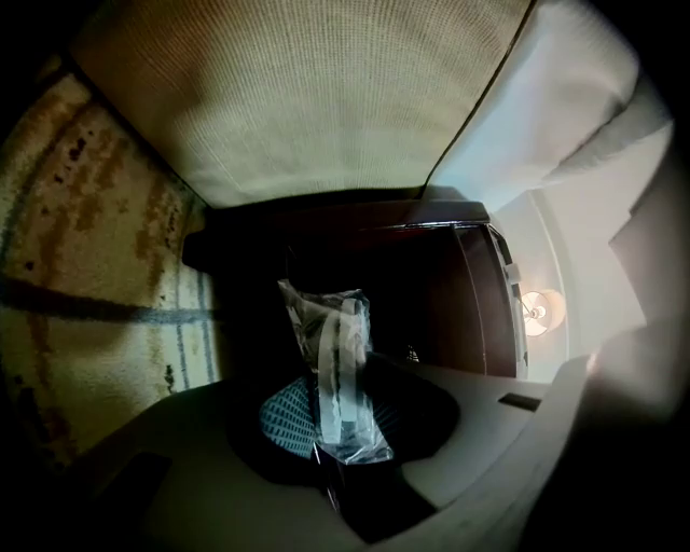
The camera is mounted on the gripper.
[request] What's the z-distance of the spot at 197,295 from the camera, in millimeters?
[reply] About 153 mm.
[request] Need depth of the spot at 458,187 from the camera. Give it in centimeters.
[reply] About 18.1 cm.
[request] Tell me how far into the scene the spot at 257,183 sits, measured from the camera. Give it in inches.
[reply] About 5.7 in.
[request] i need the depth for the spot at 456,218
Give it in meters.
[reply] About 0.157 m.
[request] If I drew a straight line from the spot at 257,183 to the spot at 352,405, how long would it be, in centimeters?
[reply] About 20.6 cm.
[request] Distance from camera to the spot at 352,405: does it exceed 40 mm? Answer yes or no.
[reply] Yes.
